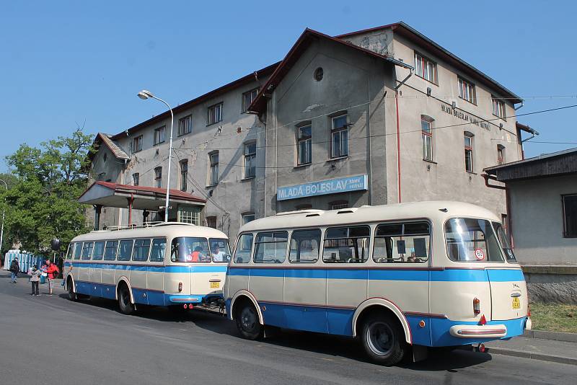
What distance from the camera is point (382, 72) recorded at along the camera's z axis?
1825cm

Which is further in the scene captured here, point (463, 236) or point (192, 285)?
point (192, 285)

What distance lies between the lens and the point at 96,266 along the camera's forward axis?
57.7 ft

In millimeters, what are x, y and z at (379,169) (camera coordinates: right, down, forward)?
(3219, -808, 17750)

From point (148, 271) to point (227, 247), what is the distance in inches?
91.8

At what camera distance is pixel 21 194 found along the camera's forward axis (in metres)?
33.4

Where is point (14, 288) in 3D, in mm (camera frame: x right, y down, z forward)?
(-14165, 4970, 25766)

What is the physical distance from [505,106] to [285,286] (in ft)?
68.8

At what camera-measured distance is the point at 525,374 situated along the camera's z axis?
7.66m

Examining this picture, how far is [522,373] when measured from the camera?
771 cm

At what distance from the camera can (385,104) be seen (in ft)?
59.0

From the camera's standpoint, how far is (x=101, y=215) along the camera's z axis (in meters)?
40.1

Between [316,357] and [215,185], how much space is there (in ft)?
62.6

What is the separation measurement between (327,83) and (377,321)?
13.6m

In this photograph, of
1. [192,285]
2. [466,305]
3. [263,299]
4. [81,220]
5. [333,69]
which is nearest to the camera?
[466,305]

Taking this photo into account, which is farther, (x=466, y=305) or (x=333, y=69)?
(x=333, y=69)

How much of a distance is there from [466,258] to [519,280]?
3.94ft

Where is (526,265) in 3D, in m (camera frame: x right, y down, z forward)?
(6.79, 2.09, 14.27)

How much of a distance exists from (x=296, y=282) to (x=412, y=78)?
1214 cm

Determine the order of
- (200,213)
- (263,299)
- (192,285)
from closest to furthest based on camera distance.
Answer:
1. (263,299)
2. (192,285)
3. (200,213)

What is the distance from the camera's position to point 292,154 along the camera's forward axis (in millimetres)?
21391

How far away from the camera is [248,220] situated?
81.8ft

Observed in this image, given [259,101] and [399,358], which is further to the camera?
[259,101]
